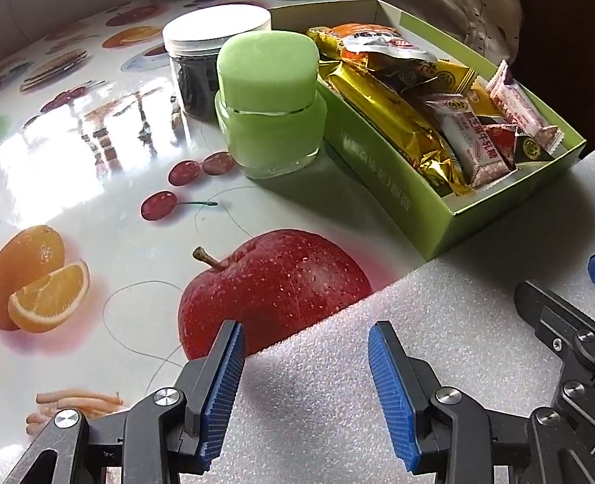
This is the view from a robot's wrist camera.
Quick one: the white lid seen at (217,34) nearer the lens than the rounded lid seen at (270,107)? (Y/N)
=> N.
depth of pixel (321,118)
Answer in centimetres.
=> Roughly 17 cm.
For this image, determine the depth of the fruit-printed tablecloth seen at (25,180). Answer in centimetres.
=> Roughly 19 cm.
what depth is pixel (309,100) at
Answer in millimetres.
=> Roughly 150 mm.
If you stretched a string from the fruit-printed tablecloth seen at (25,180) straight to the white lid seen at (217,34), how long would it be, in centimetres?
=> Roughly 17 cm.
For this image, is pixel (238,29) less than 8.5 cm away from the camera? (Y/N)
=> N.
